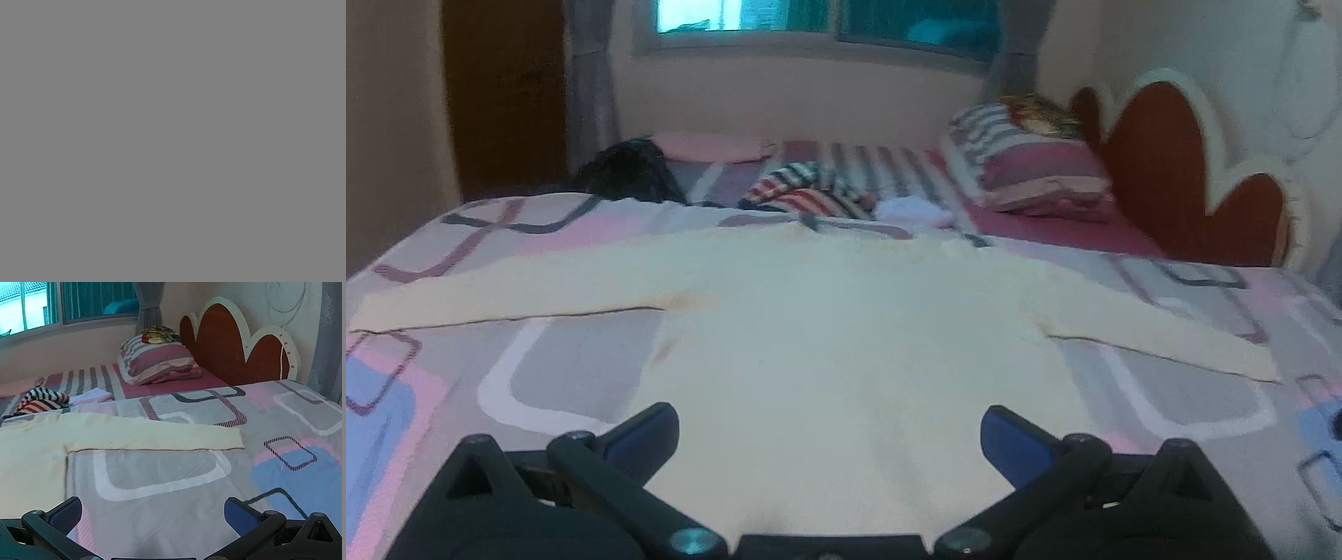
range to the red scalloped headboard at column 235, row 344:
1309 millimeters
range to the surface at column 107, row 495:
325 millimeters
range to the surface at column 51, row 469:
361 millimeters
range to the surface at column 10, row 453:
393 millimeters
